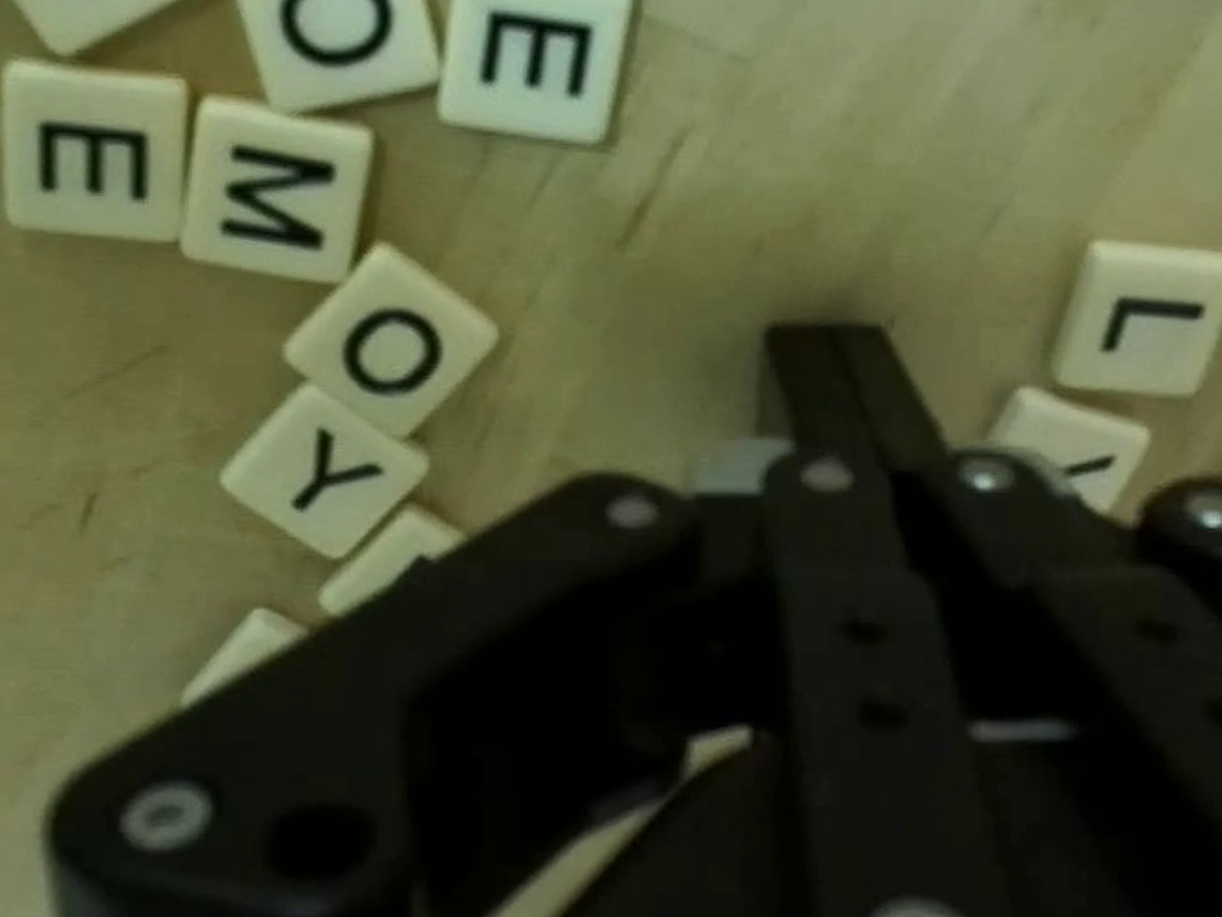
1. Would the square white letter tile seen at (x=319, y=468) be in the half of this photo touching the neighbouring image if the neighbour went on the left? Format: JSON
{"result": "yes"}
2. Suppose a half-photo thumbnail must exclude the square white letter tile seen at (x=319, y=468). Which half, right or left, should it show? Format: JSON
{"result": "right"}
